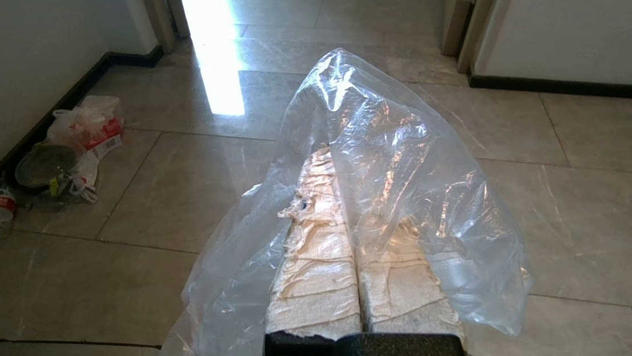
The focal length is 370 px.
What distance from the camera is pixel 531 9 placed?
3.597 feet

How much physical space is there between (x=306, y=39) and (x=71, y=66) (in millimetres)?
874

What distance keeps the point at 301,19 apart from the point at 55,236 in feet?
4.259

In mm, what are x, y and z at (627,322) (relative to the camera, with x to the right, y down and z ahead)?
(636, 295, 747)

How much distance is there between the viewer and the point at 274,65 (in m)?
1.406

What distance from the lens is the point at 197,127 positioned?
45.79 inches

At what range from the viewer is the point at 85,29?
1262 mm

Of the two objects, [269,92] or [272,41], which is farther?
[272,41]

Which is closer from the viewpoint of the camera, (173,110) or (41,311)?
(41,311)

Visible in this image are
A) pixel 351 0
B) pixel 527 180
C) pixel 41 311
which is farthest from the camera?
pixel 351 0

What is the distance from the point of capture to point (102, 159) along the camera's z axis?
1.067 m

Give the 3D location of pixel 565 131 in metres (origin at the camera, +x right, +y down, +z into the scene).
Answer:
(0.777, -0.144, 1.141)

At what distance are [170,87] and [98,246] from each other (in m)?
0.664

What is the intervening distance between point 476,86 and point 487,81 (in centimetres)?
3.5

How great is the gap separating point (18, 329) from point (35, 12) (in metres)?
0.897

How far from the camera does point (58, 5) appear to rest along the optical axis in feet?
3.756

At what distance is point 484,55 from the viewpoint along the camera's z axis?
1227 millimetres

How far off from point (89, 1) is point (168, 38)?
0.280 m

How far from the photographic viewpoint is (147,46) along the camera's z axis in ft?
4.499

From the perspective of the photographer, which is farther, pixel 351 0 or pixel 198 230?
pixel 351 0

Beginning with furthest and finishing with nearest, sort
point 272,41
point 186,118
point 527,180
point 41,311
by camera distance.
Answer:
1. point 272,41
2. point 186,118
3. point 527,180
4. point 41,311

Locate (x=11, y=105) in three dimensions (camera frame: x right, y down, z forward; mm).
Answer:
(-866, -206, 1022)

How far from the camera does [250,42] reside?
5.004 feet
